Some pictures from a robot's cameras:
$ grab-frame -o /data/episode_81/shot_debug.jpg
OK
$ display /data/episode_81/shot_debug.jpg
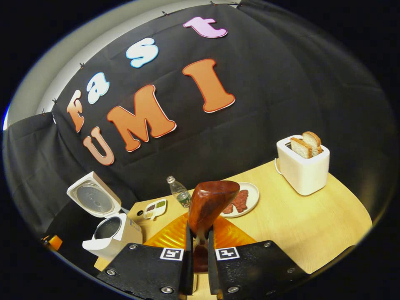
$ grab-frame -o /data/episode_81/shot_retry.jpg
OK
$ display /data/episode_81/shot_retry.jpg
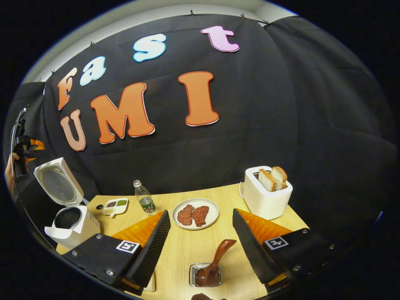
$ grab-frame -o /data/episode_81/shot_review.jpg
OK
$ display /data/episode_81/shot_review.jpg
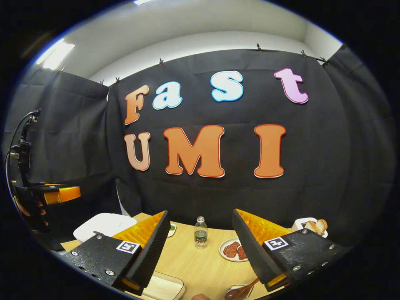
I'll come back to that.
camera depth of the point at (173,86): 30.9 in
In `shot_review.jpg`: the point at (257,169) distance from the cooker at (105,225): 31.1 in
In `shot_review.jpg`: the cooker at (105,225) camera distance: 15.5 in
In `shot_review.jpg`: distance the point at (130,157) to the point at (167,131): 15.3 in
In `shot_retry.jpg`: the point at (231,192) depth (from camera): 24.0 in
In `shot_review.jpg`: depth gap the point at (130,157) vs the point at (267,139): 11.7 in
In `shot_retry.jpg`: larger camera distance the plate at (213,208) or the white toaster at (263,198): the plate
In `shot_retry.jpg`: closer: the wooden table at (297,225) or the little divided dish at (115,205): the wooden table
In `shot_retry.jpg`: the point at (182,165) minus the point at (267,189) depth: 12.5 in
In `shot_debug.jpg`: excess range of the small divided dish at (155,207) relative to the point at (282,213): 14.4 in
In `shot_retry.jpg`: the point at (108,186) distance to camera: 28.5 in
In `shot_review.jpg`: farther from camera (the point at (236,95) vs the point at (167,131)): the point at (167,131)
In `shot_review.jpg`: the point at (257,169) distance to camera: 24.2 in
